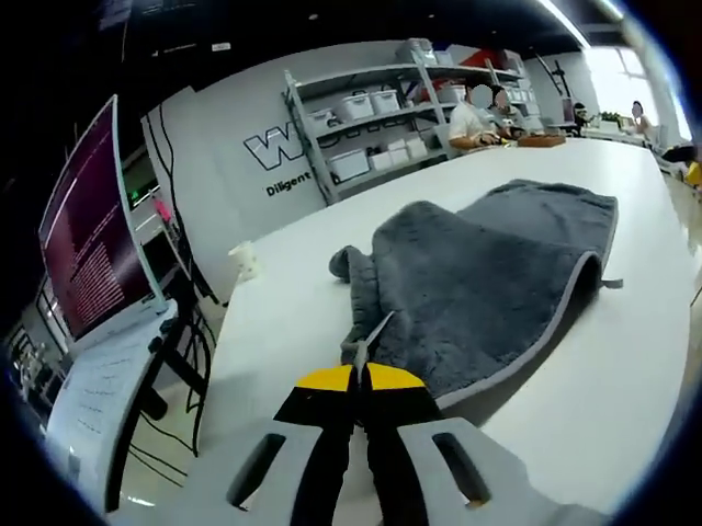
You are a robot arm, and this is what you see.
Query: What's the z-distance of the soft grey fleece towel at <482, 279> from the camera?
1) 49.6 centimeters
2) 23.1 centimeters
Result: 2
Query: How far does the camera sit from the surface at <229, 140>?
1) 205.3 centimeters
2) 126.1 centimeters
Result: 1
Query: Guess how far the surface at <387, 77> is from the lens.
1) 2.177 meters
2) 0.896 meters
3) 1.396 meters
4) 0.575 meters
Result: 1
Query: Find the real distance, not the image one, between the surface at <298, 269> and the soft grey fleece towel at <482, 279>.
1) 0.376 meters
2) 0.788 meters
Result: 1
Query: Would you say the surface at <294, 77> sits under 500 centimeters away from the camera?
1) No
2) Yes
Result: 2
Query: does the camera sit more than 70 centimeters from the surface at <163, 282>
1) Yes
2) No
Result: 1
